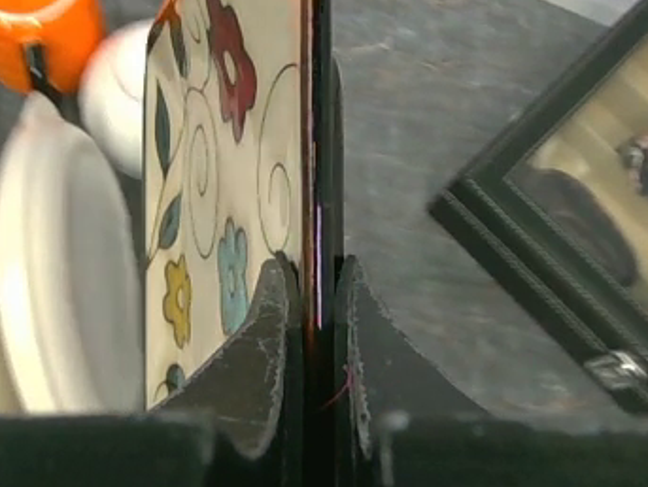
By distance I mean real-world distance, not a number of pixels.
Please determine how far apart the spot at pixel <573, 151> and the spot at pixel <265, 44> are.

41.2 cm

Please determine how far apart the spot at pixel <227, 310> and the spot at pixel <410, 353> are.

10.9 cm

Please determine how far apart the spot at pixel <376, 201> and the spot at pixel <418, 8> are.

18.0 cm

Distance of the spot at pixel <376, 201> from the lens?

56.1 cm

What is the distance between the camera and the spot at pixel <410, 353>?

9.7 cm

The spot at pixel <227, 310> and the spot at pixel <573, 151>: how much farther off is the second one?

31.6 cm

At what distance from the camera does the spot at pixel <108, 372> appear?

38.5 cm

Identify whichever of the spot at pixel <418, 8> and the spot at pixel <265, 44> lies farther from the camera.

the spot at pixel <418, 8>

